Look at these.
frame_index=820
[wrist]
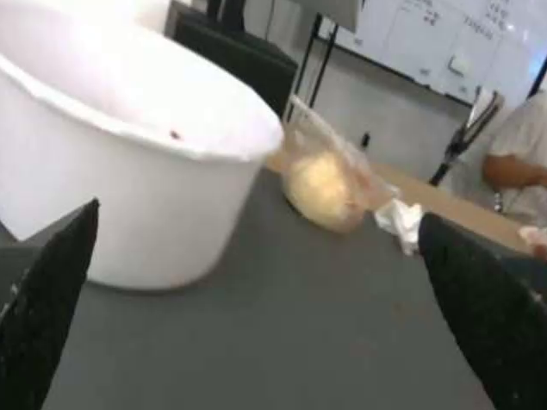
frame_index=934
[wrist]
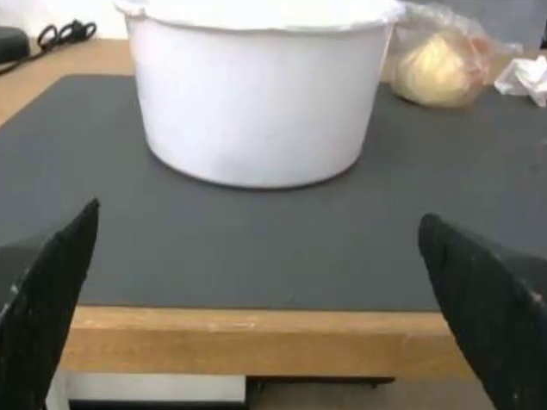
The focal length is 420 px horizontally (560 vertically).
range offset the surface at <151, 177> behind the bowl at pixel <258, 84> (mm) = 45
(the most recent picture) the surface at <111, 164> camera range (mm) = 317
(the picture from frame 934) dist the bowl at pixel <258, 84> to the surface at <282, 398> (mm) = 1055
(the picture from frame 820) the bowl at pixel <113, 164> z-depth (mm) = 213
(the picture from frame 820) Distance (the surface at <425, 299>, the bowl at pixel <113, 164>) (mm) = 353
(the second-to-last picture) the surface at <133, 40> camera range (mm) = 391
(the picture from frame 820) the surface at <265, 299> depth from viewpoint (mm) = 326
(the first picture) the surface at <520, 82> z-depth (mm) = 3278
